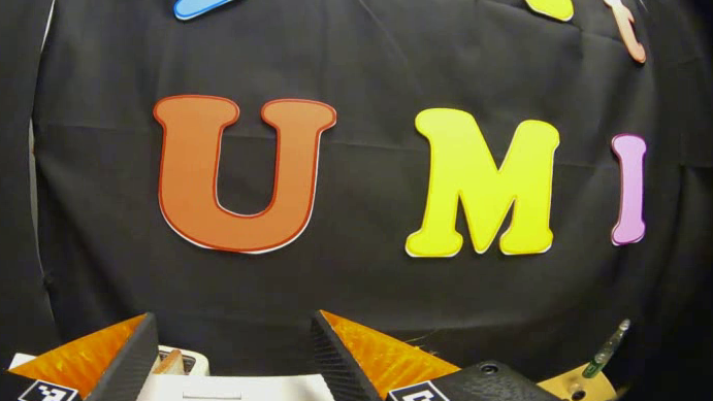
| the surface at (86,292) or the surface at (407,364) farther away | The surface at (86,292). |
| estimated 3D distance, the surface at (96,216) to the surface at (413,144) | 59.1 centimetres. |
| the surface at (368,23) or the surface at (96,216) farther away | The surface at (368,23). |
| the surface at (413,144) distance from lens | 57.4 centimetres. |
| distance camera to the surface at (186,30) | 46.5 centimetres. |
